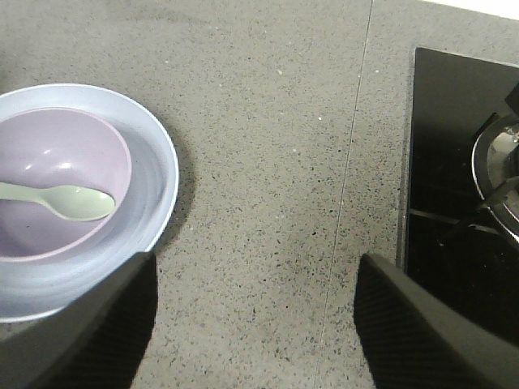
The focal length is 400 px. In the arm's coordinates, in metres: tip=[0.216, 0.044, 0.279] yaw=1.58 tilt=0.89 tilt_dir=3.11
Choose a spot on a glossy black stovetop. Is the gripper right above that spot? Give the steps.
Glossy black stovetop: at (454, 186)
Spot straight below the gripper: (240, 358)
Offset right in the image ≈ 0.203 m
Offset up in the image ≈ 0.159 m
Image right, in the arm's axes = (cos(yaw), sin(yaw)) = (cos(1.58), sin(1.58)) = (-0.009, 1.000)
Image up, in the arm's axes = (-sin(yaw), cos(yaw)) = (-1.000, -0.009)
Move = offset right · image right + offset up · image up = 0.203 · (-0.009, 1.000) + 0.159 · (-1.000, -0.009) = (-0.161, 0.202) m
Goal = tip + move = (0.216, 0.044) + (-0.161, 0.202) = (0.055, 0.246) m
Length of the move = √((-0.161)² + 0.202²) = 0.258 m
Lined up (within 0.02 m)? 0.258 ≥ 0.02, so no
